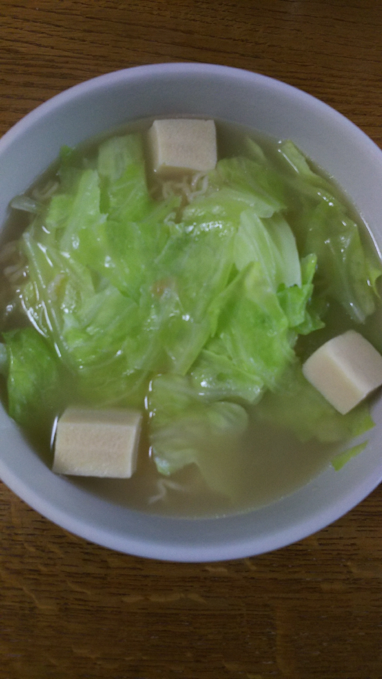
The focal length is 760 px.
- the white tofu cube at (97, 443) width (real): 3.6 centimetres
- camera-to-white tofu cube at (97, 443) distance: 32.0 centimetres
